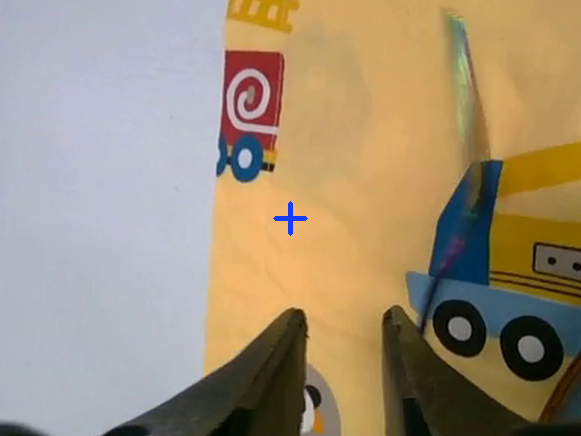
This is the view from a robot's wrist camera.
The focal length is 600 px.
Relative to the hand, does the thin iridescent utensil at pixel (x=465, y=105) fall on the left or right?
right
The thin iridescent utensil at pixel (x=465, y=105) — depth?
~0.175 metres
